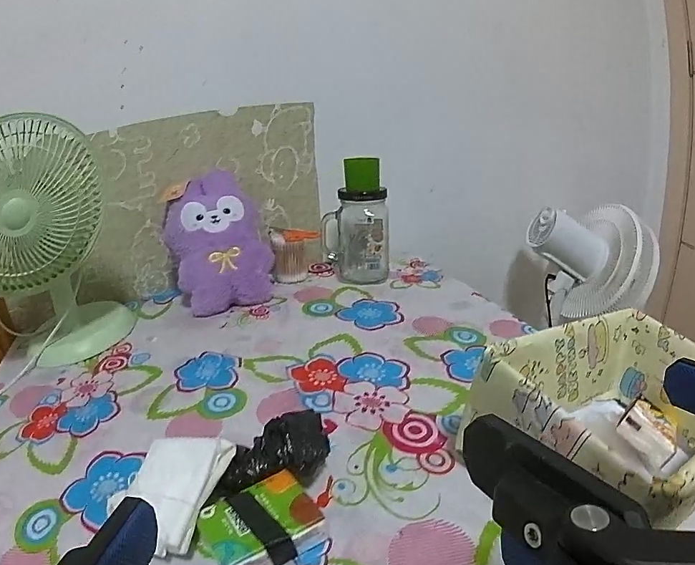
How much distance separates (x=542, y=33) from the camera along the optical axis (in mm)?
797

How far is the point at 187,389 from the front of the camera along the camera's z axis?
415 millimetres

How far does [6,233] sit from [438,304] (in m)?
0.54

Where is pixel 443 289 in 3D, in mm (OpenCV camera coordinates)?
(141, 8, 643)

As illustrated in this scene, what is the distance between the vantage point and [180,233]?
591 mm

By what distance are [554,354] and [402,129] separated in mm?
571

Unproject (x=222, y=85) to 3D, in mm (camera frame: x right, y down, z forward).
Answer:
(-187, -320, 631)

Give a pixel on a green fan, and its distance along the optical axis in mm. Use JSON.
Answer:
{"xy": [25, 223], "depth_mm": 379}

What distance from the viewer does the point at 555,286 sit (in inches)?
32.16

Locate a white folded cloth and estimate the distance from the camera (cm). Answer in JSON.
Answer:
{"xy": [186, 480], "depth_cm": 24.6}

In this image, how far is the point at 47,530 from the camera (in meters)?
0.24

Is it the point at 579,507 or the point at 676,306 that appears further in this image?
the point at 676,306

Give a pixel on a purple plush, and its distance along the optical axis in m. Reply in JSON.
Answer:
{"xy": [218, 244], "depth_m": 0.585}

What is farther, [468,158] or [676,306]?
[676,306]

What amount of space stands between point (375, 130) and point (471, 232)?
0.969ft

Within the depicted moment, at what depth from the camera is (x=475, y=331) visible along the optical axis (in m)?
0.52

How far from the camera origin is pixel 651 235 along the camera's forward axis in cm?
73.1

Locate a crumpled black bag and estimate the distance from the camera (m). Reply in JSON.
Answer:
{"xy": [286, 452], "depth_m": 0.279}

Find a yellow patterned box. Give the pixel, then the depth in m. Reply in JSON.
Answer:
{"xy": [558, 373], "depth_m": 0.311}

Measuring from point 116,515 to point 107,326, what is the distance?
0.52 metres

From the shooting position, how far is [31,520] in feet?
0.80

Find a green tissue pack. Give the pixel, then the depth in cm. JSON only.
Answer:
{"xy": [261, 523], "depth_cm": 23.3}

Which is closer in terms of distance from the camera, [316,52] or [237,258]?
[237,258]
